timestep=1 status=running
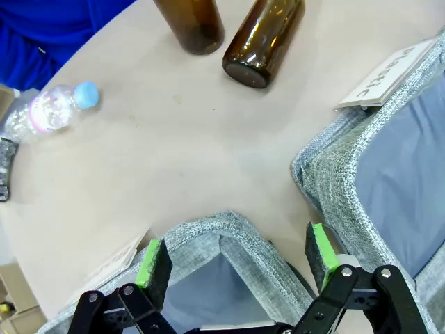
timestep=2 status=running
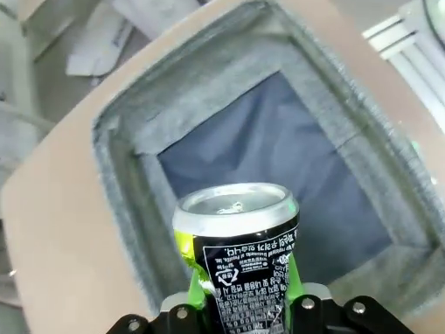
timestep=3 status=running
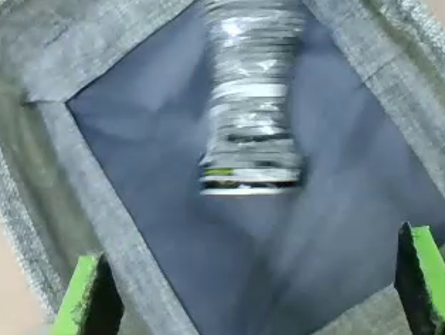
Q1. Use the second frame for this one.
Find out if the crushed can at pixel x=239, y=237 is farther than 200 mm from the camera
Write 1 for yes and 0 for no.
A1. 0

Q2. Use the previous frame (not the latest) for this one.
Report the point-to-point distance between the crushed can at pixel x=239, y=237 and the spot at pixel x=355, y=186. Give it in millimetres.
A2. Straight line: 196 mm.

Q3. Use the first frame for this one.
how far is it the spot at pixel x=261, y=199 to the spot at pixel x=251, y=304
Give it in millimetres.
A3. 109 mm

